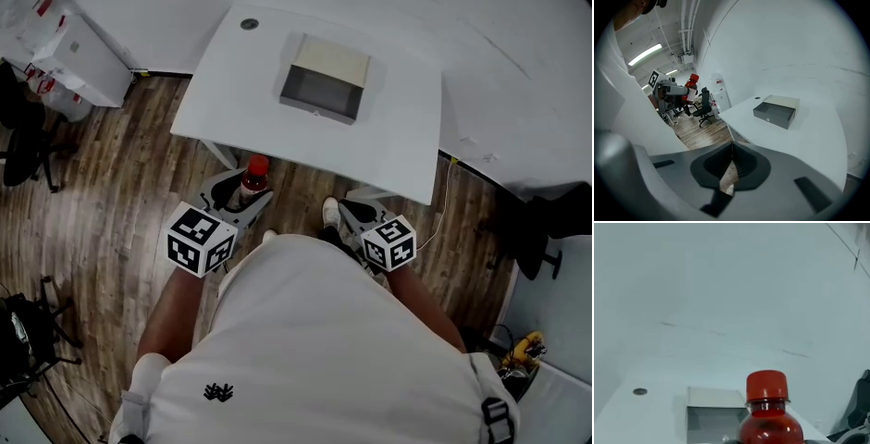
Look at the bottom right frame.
Pixel (804,254) lies at roughly 88.6 cm from the camera.
Of pixel (652,292) and pixel (837,307), the one nearer the lens is pixel (652,292).
Pixel (677,425) is at a depth of 42.3 cm.
Pixel (677,425) lies at a distance from pixel (837,307) of about 134.2 cm.
The segment joining pixel (804,254) and pixel (652,292) has a length of 92.5 cm.
As the crow flies, pixel (852,316) to pixel (821,391) is 81.0 cm.
The distance between the lens and pixel (852,316) is 110.5 cm.
